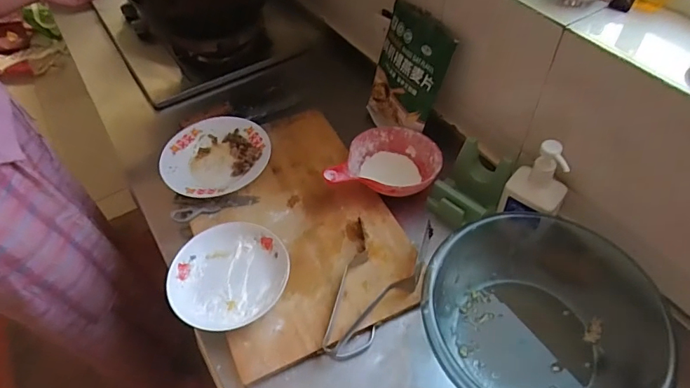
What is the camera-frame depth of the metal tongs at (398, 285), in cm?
71.8
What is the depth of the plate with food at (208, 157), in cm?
91.6
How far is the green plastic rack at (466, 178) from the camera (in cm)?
80.9
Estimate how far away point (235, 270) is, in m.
0.726
